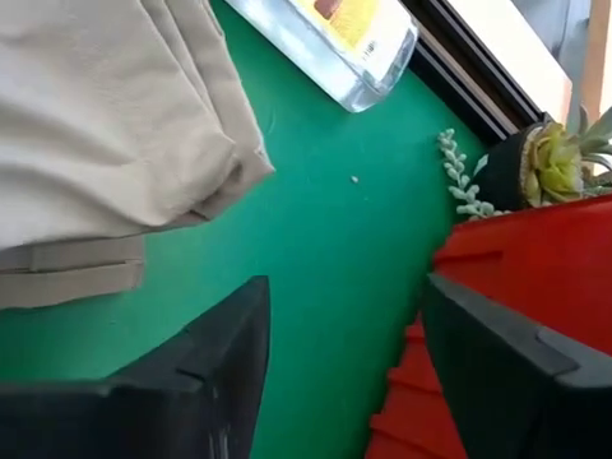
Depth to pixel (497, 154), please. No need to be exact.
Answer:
Roughly 0.34 metres from the viewpoint.
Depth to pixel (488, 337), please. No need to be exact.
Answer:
Roughly 0.07 metres from the viewpoint.
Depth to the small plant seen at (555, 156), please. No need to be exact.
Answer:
Roughly 0.31 metres from the viewpoint.
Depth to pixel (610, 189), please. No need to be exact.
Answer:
Roughly 0.33 metres from the viewpoint.
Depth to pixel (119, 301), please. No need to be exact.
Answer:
Roughly 0.21 metres from the viewpoint.
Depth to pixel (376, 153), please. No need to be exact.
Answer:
Roughly 0.32 metres from the viewpoint.
